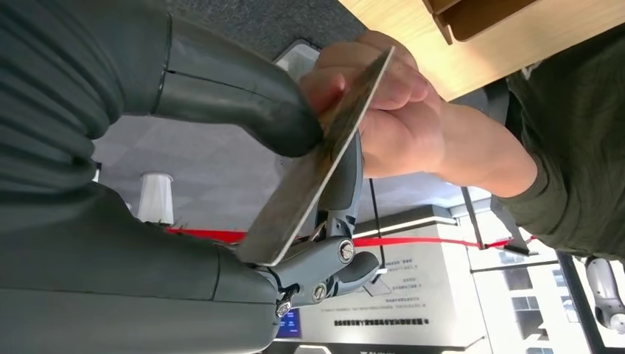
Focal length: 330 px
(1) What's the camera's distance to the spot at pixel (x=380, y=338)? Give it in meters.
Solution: Approx. 6.47 m.
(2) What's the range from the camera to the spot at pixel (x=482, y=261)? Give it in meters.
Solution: Approx. 6.02 m.
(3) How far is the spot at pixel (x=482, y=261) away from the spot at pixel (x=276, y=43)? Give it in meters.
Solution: Approx. 5.94 m.
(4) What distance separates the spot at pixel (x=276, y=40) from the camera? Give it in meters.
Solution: Approx. 1.59 m.
